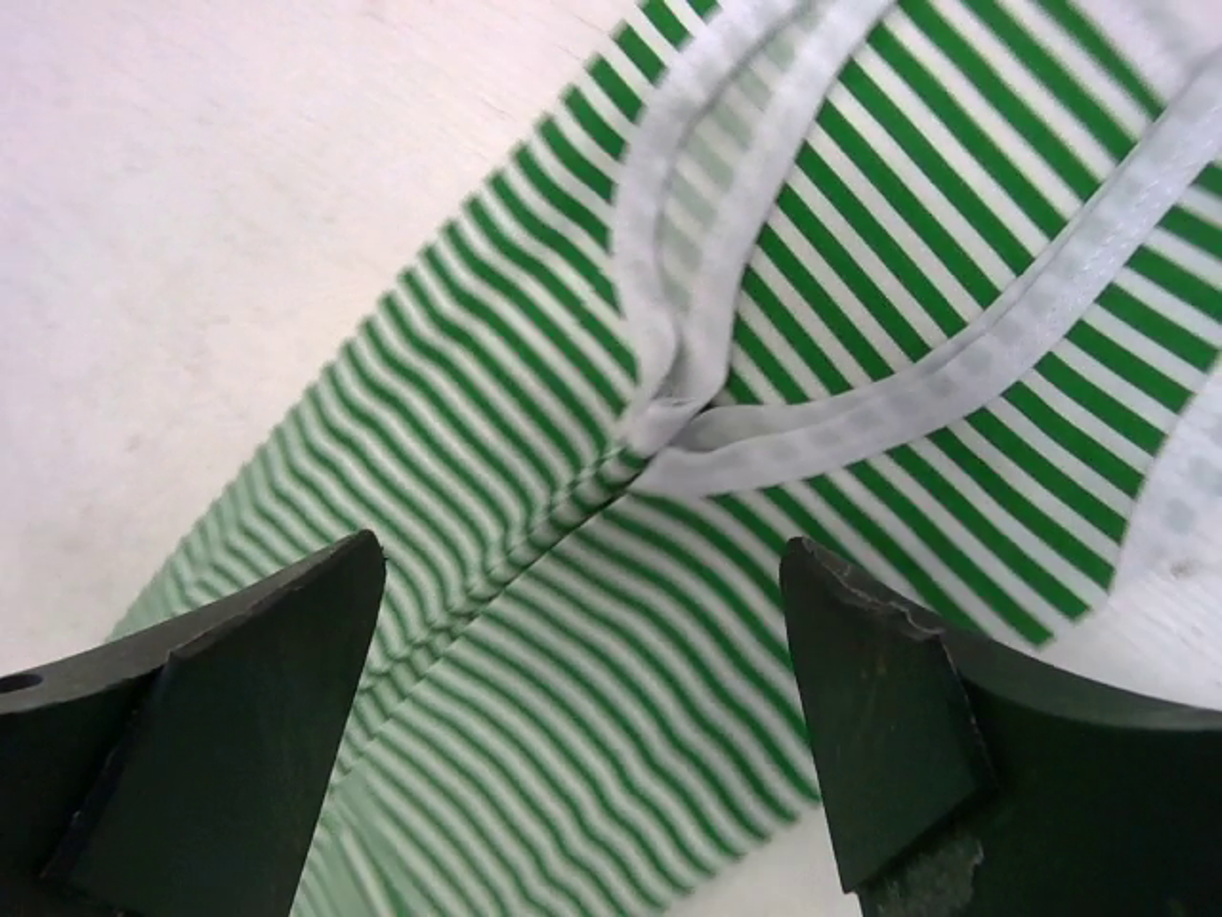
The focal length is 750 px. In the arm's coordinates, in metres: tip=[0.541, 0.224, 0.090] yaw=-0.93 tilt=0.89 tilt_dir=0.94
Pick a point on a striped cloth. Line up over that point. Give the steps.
Striped cloth: at (850, 276)
Spot straight below the gripper: (661, 522)
Gap right in the picture: about 0.048 m
Gap up in the picture: about 0.063 m
Picture right, in the arm's axes = (cos(yaw), sin(yaw)) = (cos(-0.93), sin(-0.93)) = (0.598, -0.802)
Picture up, in the arm's axes = (-sin(yaw), cos(yaw)) = (0.802, 0.598)
Move = gap right * picture right + gap up * picture up = 0.048 * (0.598, -0.802) + 0.063 * (0.802, 0.598) = (0.079, -0.001) m
Goal = tip + move = (0.541, 0.224) + (0.079, -0.001) = (0.620, 0.223) m
Distance to move = sqrt(0.079^2 + (-0.001)^2) = 0.079 m
Lined up to begin with (within 0.02 m)? 0.079 >= 0.02, so no
